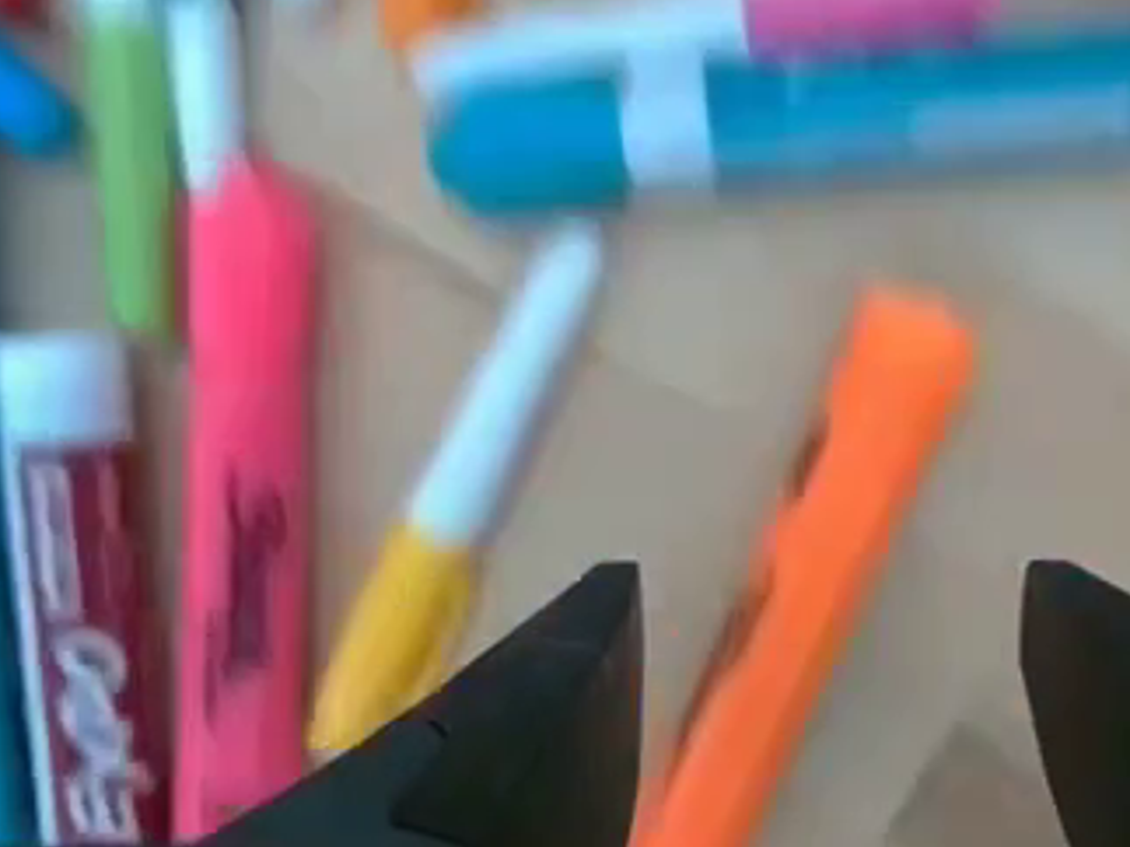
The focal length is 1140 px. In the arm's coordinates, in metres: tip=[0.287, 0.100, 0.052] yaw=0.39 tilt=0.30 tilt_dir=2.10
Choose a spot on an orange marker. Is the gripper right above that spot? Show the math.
Orange marker: at (792, 628)
Going straight down, the gripper lands at: (816, 514)
Error right in the image ≈ -0.003 m
Error up in the image ≈ -0.016 m
Image right, in the arm's axes = (cos(yaw), sin(yaw)) = (cos(0.39), sin(0.39)) = (0.925, 0.380)
Image up, in the arm's axes = (-sin(yaw), cos(yaw)) = (-0.380, 0.925)
Move = error right * image right + error up * image up = -0.003 * (0.925, 0.380) + (-0.016) * (-0.380, 0.925) = (0.003, -0.016) m
Goal = tip + move = (0.287, 0.100) + (0.003, -0.016) = (0.290, 0.084) m
Distance to move = sqrt(0.003^2 + (-0.016)^2) = 0.016 m
Lined up (within 0.02 m)? 0.016 < 0.02, so yes
